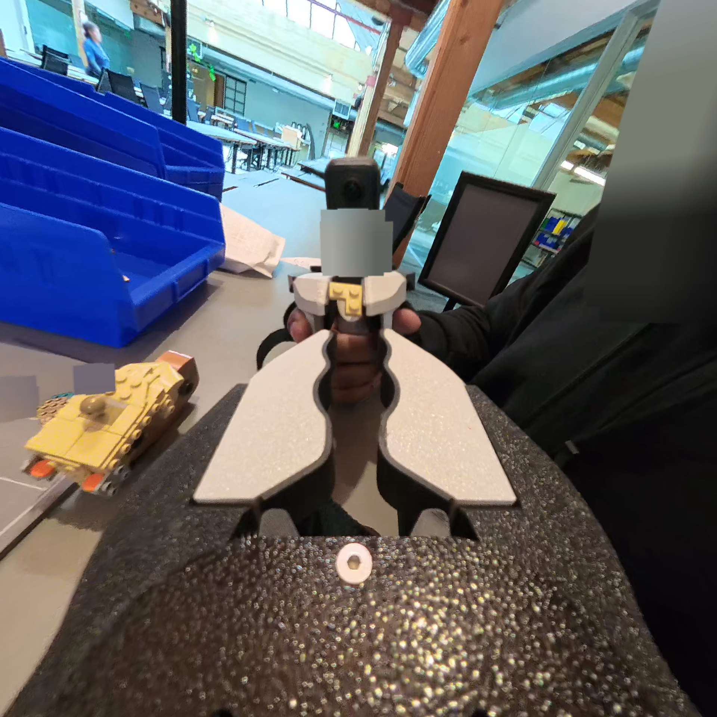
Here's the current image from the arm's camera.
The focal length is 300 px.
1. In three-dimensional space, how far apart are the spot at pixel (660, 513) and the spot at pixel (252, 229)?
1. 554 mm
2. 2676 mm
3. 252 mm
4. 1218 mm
1.
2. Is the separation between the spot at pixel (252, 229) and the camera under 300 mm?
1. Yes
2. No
2.
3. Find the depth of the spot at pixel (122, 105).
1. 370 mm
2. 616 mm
2.
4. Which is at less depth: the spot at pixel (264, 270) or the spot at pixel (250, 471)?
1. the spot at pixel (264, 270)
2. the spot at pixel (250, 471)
2.
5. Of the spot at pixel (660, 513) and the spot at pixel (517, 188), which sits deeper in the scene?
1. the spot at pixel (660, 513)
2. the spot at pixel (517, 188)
2.
